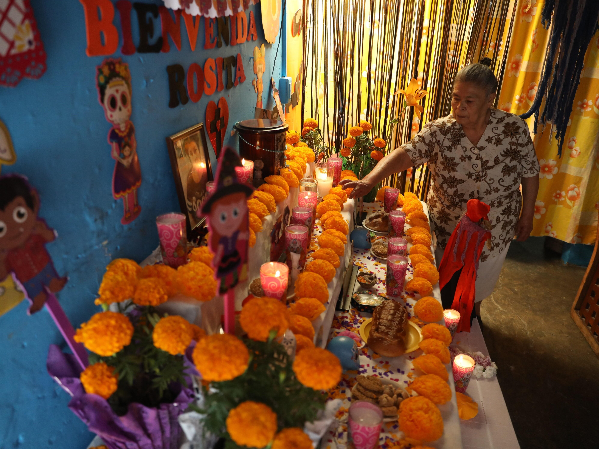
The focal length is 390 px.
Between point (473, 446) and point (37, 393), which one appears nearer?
point (37, 393)

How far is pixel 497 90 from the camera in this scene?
2.85 m

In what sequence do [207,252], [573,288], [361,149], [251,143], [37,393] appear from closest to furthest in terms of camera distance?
1. [37,393]
2. [207,252]
3. [251,143]
4. [361,149]
5. [573,288]

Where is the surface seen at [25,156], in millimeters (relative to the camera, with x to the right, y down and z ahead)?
(-539, -133, 743)

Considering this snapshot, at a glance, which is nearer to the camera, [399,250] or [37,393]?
[37,393]

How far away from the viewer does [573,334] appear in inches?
109

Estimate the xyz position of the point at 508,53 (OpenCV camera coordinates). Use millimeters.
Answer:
(1773, -1451, 3313)

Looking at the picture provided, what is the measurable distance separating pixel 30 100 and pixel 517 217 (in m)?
2.37

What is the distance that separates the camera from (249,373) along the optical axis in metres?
0.77

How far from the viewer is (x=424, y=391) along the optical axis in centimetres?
117

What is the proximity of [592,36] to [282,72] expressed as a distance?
213cm

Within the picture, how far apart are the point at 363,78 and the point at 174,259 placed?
2526 mm

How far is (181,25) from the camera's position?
1229mm

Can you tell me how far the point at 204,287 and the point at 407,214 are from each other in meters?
1.56

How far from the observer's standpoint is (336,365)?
78 centimetres

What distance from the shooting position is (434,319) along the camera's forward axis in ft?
4.92

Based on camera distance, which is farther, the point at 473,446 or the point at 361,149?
the point at 361,149

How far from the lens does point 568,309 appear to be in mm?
3046

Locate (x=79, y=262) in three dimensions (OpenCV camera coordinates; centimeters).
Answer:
(-53, 9, 91)

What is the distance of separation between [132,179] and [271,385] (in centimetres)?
69

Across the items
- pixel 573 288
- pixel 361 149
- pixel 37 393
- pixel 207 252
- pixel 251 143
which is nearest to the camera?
pixel 37 393

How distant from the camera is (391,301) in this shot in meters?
1.47

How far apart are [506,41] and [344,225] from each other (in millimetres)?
2418
